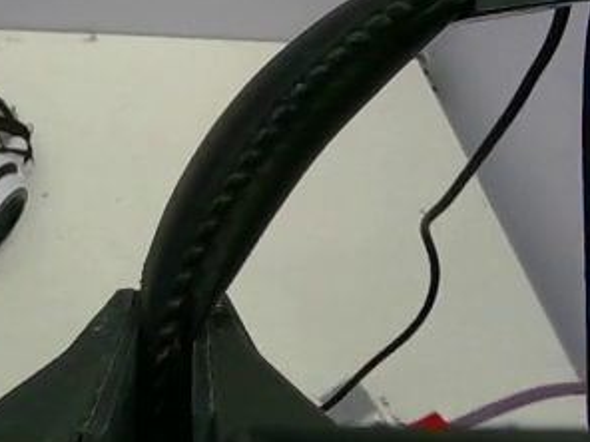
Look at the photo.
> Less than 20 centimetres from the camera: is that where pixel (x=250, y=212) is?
yes
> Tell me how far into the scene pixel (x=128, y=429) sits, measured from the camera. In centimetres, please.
Roughly 10.3 centimetres from the viewpoint.
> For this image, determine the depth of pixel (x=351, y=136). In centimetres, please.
92.4 centimetres.
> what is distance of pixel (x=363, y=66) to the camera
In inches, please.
That's 4.6 inches.
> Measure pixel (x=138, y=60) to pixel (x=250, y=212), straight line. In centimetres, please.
~76.3 centimetres
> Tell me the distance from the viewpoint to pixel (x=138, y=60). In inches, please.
I'd say 33.1 inches.
